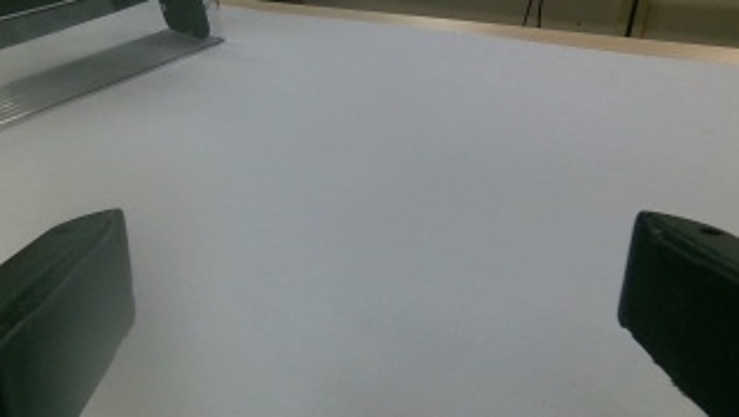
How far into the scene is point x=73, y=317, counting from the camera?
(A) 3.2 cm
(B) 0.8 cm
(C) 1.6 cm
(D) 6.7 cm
(D)
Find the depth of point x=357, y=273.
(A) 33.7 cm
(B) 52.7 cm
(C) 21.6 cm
(C)
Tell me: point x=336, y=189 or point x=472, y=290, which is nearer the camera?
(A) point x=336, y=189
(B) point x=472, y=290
(B)
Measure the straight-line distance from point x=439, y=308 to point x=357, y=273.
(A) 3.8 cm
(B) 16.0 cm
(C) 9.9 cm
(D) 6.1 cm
(A)
